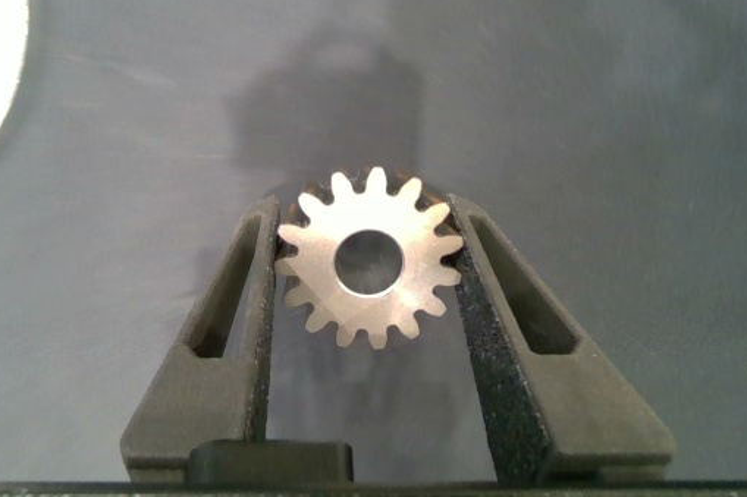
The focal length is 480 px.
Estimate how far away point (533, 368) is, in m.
0.074
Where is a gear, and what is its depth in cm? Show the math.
Position in the image: (376, 213)
Endpoints: (365, 330), (373, 169)
Size in pixels = sqrt((373 - 365)**2 + (330 - 169)**2) = 161 px
Physical size ~ 3.8 cm
Depth = focal length * physical size / size in pixels = 480 * 3.8 / 161 = 11.3 cm
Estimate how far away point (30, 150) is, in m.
0.159
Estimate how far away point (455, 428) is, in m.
0.184
